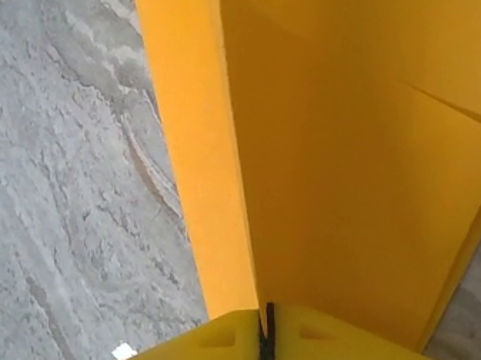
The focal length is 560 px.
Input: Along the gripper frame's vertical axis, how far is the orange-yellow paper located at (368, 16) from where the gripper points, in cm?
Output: Move 4.9 cm up.
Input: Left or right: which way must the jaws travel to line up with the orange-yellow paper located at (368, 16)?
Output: From what I can see, right.
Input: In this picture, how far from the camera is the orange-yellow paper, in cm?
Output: It's roughly 9.0 cm from the lens.
